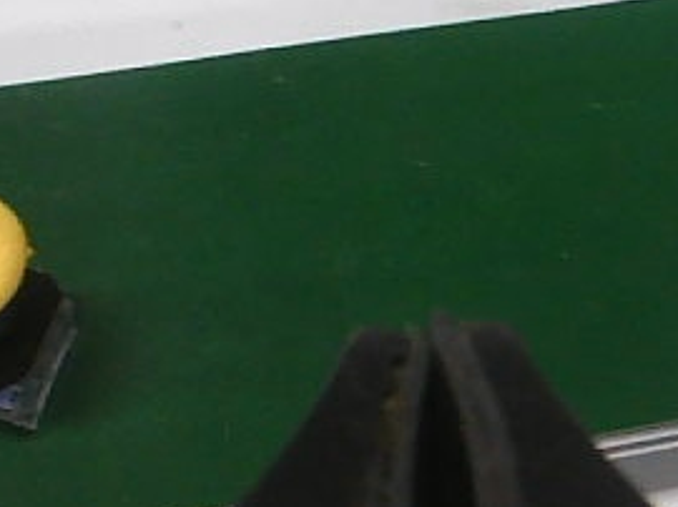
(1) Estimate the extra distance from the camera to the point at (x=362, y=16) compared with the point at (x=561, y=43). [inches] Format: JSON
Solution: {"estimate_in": 3.5}
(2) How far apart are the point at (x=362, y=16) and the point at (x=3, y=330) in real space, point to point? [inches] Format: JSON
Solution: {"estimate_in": 9.0}
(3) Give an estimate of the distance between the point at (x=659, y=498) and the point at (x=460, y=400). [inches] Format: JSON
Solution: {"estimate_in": 13.1}
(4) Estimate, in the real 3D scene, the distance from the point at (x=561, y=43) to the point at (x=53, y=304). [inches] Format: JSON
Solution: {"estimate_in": 7.3}
